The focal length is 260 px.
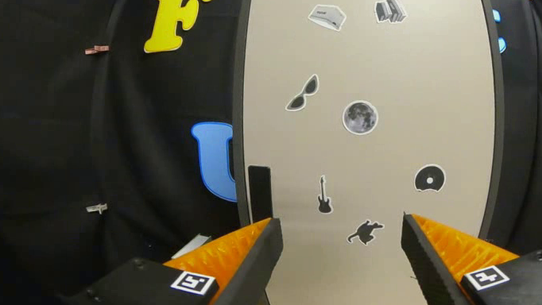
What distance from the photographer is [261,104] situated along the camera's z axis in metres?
0.358

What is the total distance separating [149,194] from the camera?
97.7 cm

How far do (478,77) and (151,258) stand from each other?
4.272ft

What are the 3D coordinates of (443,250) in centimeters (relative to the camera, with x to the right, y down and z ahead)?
(8.0, 6.2, 10.2)

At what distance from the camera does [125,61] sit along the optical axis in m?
0.899

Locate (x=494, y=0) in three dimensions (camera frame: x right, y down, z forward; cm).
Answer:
(82.7, -65.3, 54.5)

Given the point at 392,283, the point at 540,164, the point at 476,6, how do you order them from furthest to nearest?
the point at 540,164 → the point at 392,283 → the point at 476,6

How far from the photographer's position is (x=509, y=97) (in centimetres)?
60.9

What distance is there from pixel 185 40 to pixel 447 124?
0.918 meters

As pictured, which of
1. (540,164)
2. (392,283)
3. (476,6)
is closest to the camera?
(476,6)

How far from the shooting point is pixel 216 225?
95.7 centimetres

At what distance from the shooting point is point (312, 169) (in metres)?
0.351

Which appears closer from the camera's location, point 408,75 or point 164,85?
point 408,75

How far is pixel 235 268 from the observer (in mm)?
116

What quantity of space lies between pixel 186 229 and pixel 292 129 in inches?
33.09

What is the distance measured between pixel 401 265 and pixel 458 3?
468 millimetres

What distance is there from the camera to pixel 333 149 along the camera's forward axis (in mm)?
337

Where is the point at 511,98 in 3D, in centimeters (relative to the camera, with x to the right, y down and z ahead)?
(83.2, -18.3, 60.7)

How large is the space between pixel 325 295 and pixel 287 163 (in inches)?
11.22

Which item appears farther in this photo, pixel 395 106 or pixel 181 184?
pixel 181 184

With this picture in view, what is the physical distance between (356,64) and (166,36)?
0.863m

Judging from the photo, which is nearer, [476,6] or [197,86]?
[476,6]

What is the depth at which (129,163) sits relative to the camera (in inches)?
37.76
